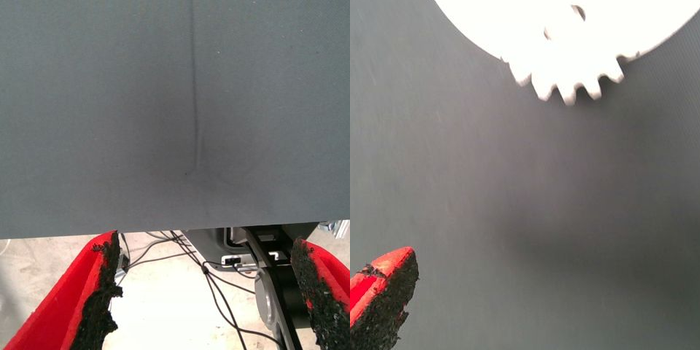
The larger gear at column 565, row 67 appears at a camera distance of 13.7cm.
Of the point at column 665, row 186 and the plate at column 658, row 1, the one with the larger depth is the point at column 665, row 186.
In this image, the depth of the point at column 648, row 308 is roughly 17.6cm.
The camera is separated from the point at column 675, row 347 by 18.2cm.
